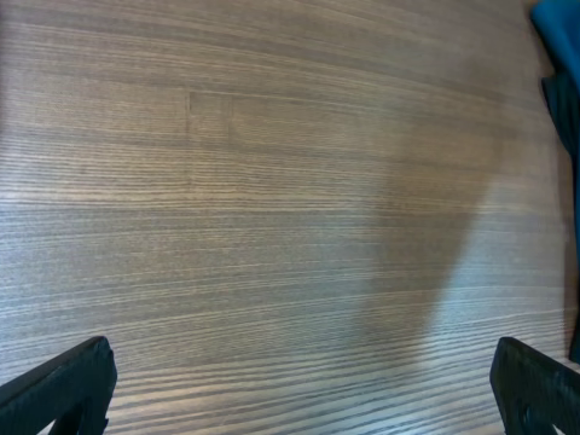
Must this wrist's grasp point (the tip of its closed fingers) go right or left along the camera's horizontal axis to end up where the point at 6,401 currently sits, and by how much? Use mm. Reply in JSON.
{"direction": "left", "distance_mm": 49}

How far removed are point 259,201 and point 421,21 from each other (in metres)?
0.32

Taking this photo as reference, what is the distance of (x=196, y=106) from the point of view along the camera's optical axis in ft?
1.10

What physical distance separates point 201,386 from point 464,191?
341mm

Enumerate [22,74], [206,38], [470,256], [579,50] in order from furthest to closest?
[579,50]
[470,256]
[206,38]
[22,74]

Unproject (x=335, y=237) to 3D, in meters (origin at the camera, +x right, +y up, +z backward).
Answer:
(0.042, -0.019, -0.363)

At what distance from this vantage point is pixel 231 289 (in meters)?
0.32

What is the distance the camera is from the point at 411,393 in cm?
36.3

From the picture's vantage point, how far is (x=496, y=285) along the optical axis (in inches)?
16.97

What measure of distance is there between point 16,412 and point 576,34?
74.7 cm

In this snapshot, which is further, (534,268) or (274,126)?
(534,268)

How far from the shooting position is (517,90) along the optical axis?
0.52 meters

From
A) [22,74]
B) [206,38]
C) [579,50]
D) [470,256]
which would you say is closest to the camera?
[22,74]

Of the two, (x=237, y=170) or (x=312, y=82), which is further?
(x=312, y=82)

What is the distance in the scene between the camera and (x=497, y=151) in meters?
0.47

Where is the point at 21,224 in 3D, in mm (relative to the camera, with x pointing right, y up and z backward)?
(-182, -5, -272)

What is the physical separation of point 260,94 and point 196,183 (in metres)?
0.10

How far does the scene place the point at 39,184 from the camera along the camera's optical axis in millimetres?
280

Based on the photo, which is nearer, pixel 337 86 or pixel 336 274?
pixel 336 274

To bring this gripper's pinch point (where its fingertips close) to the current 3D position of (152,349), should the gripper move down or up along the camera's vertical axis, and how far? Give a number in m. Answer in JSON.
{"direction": "down", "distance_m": 0.062}

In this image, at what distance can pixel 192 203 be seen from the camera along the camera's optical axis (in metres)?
0.32

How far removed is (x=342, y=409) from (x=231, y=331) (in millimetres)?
120

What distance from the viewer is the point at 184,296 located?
0.30m

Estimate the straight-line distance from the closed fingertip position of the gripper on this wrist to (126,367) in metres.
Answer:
0.23

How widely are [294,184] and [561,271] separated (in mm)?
375

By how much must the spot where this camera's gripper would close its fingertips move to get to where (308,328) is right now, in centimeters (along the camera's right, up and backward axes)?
(1.3, -6.1, -24.1)

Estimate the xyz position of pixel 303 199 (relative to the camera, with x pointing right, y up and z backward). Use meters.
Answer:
(0.013, 0.016, -0.358)
